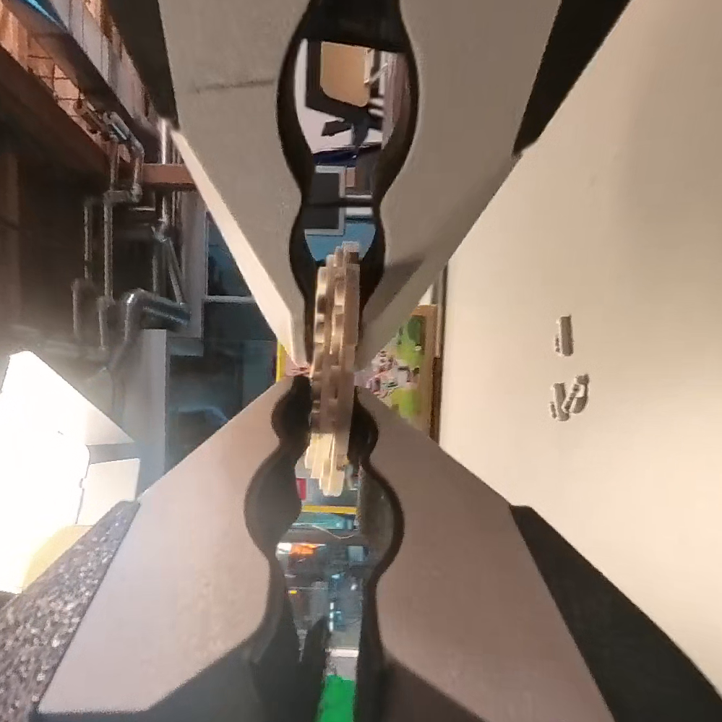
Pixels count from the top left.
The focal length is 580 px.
Of point (x=603, y=153) and point (x=15, y=186), the camera is closer to point (x=603, y=153).
Seen from the camera, point (x=598, y=656) lies at a depth of 69 millimeters.
Of point (x=19, y=402) and point (x=461, y=151), the one nearer the lens is point (x=461, y=151).
